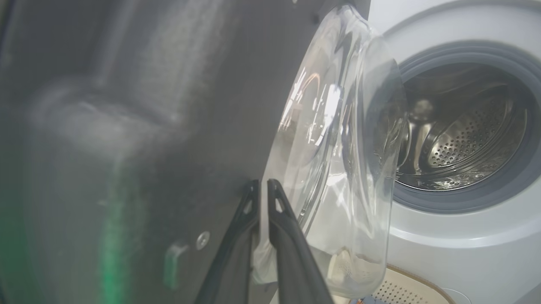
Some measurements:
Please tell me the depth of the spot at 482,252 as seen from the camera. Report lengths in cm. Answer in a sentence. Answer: Seen from the camera, the spot at 482,252 lies at a depth of 41.4 cm.
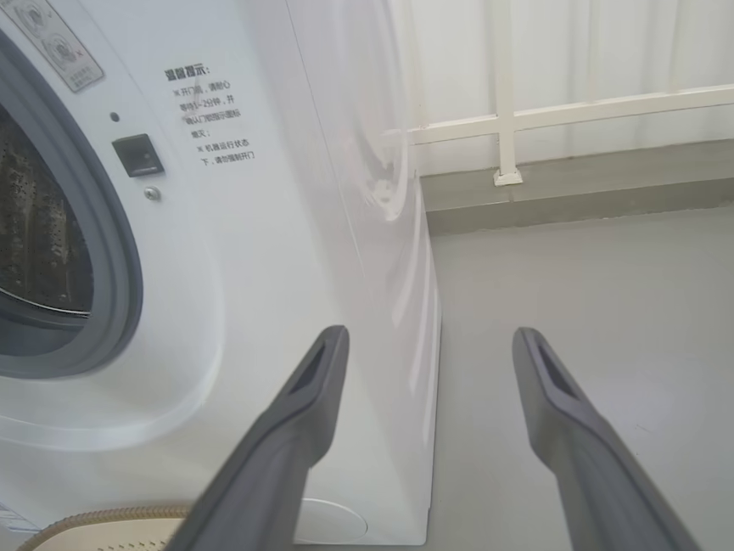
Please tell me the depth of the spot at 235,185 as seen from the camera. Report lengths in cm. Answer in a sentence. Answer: Seen from the camera, the spot at 235,185 lies at a depth of 22.1 cm.
